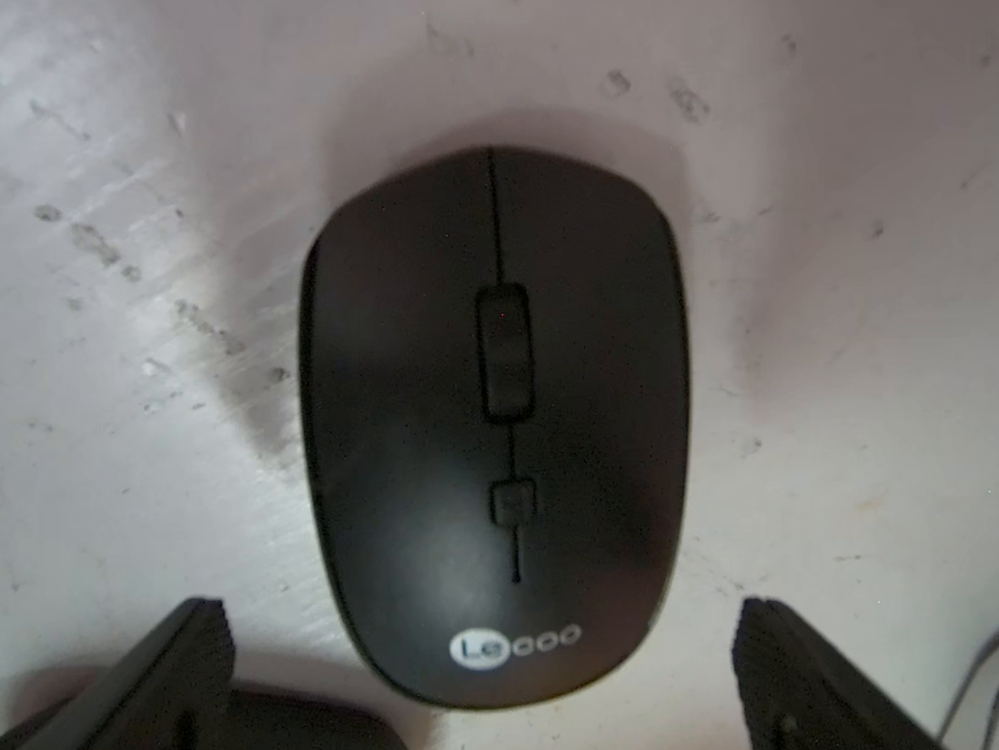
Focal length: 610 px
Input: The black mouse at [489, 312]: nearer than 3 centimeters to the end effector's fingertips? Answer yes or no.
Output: no
